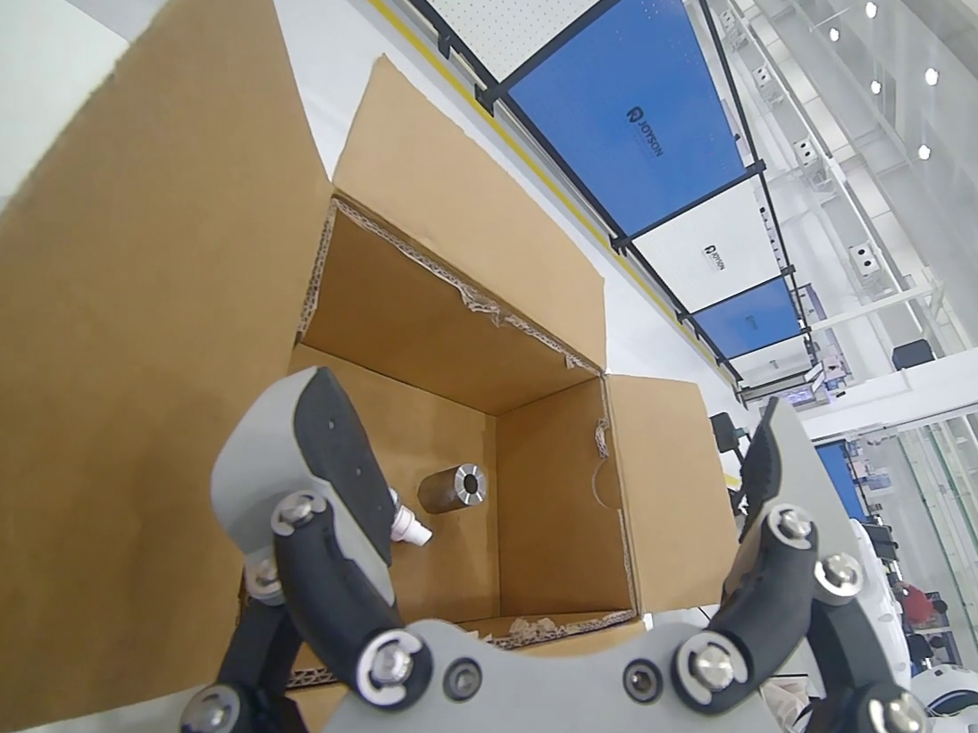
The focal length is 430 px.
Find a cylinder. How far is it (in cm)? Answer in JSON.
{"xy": [453, 488], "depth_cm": 36.6}
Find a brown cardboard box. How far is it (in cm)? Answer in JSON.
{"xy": [440, 282], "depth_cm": 29.5}
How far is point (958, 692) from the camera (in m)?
1.229
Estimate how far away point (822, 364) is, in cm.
517.6
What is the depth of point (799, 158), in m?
5.512
